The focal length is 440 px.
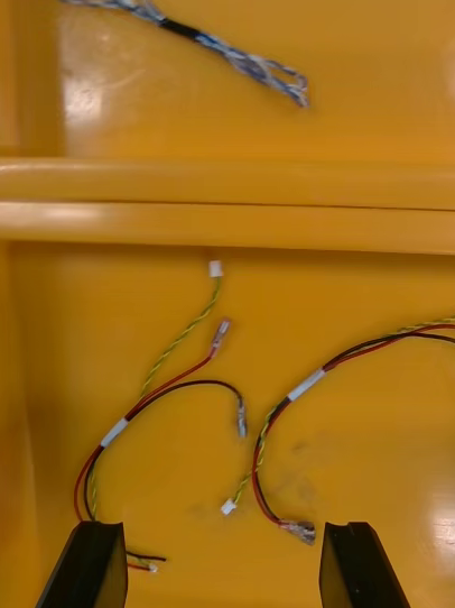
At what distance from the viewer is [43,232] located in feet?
0.565

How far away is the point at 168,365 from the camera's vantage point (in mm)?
244

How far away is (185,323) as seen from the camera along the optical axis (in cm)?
23.9

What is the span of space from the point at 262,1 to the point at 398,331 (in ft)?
0.555

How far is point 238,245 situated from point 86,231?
0.059 metres

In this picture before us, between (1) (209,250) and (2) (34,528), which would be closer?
(1) (209,250)

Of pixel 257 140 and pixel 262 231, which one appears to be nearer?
pixel 262 231

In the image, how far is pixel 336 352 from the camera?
0.767 feet

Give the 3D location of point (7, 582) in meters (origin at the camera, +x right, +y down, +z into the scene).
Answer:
(-0.130, 0.165, 0.252)

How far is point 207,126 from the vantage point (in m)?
0.216

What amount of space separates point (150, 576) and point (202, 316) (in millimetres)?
175

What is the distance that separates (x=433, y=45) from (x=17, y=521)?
0.335 metres

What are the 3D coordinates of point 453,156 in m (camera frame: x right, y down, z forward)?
(0.106, -0.069, 0.209)

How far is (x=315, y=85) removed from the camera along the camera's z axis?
0.208 metres

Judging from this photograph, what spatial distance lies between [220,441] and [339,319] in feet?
0.316

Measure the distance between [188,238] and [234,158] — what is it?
0.235 ft

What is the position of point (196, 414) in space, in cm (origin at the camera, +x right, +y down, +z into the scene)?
(-1.7, 6.3, 24.9)

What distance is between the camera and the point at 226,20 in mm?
206

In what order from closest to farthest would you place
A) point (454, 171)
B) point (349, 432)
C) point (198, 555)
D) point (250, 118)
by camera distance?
point (454, 171)
point (250, 118)
point (349, 432)
point (198, 555)

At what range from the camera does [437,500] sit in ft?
0.806

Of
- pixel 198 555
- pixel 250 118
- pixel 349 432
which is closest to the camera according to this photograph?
pixel 250 118

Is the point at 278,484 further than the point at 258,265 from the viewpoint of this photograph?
Yes

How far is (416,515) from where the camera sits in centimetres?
24.9
